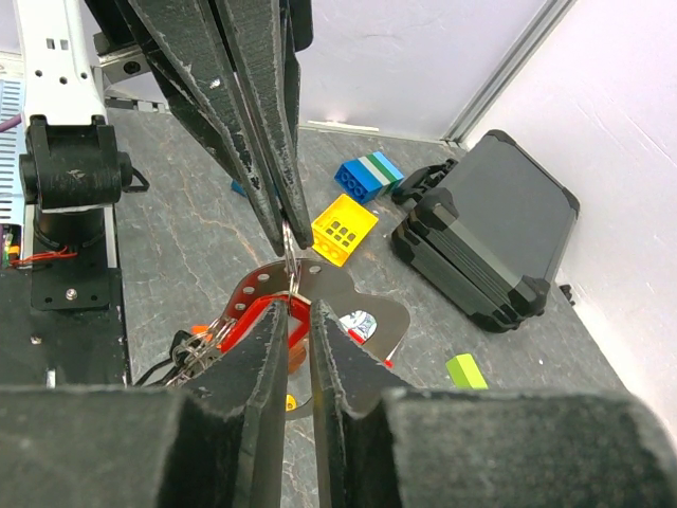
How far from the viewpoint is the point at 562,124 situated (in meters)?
0.843

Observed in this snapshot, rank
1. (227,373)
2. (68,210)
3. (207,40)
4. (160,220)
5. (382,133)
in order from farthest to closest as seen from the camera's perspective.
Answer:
(382,133) → (160,220) → (68,210) → (207,40) → (227,373)

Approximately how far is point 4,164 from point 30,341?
0.228 metres

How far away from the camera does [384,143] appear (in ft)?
2.808

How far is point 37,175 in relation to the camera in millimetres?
352

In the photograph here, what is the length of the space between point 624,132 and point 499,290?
37.3cm

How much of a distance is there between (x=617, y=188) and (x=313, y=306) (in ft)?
2.574

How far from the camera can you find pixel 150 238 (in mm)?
514

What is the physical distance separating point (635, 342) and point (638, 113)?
1.166ft

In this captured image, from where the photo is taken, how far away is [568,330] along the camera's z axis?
75.0 centimetres

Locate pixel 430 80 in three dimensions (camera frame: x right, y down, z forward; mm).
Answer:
(172, -330, 888)

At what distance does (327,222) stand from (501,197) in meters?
0.268

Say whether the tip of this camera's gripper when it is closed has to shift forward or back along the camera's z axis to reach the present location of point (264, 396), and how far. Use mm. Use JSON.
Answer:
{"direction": "back", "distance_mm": 66}

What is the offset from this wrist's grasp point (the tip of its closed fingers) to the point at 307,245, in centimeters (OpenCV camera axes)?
(0.3, -2.0, -0.6)

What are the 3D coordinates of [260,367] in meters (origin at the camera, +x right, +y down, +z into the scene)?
(-0.015, 0.022, 0.089)

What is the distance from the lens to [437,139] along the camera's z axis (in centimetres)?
104.2

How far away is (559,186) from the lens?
31.80 inches

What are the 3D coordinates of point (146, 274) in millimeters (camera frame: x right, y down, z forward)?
(-210, 23, 484)

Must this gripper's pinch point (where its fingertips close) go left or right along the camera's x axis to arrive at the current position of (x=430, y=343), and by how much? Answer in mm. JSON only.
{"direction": "right", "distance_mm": 130}

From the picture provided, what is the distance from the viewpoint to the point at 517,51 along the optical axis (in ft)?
2.895

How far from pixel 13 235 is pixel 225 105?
44.4 centimetres

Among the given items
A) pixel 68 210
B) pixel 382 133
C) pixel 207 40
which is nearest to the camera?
pixel 207 40

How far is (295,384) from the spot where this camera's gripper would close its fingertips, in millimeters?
358

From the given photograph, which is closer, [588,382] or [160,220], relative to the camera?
[160,220]

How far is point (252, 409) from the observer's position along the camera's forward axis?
0.224ft

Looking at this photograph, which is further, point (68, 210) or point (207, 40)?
point (68, 210)

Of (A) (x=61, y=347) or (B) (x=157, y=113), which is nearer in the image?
(A) (x=61, y=347)
